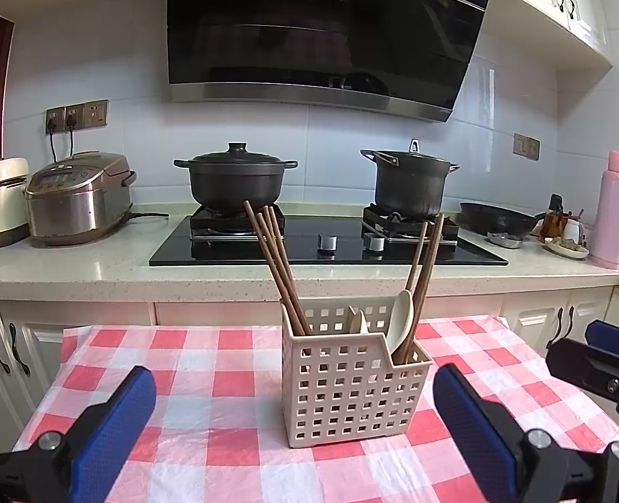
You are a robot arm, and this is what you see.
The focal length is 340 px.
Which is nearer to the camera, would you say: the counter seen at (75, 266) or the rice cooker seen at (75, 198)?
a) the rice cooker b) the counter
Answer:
b
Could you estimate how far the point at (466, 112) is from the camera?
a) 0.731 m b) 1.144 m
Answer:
b
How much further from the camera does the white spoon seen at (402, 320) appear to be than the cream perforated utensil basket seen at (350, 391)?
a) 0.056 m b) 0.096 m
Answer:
a
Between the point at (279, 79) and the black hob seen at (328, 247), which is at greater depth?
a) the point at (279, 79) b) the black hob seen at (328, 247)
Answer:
a
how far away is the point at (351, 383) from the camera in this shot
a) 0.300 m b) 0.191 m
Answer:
a
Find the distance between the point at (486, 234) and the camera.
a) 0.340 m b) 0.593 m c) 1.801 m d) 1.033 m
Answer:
d
